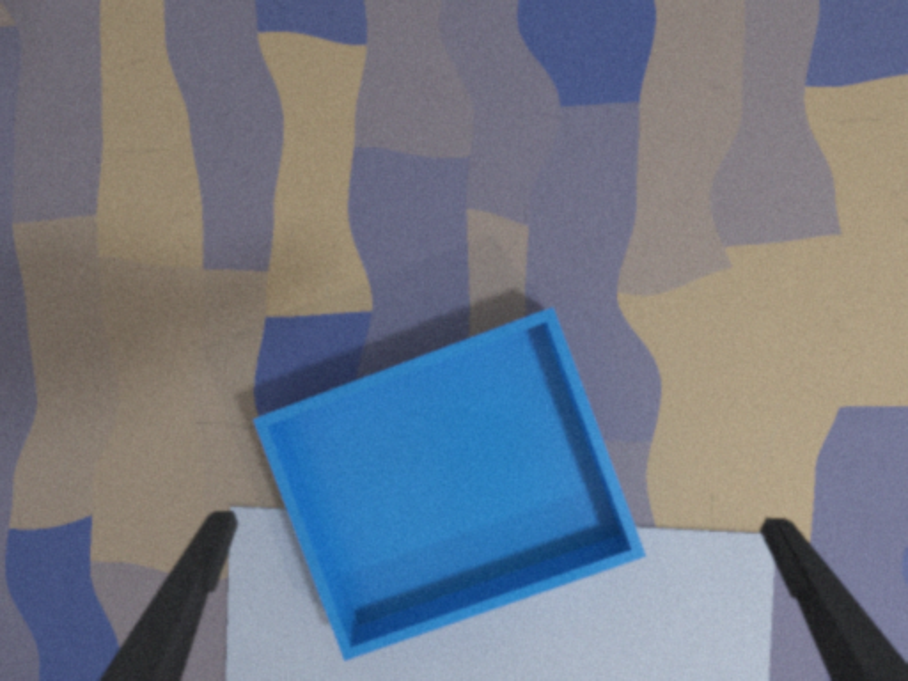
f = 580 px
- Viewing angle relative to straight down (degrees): 3
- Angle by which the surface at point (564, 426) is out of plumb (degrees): 90
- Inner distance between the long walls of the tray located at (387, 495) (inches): 4.6
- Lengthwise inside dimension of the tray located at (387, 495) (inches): 5.8
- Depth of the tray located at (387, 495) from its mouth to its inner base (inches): 0.8
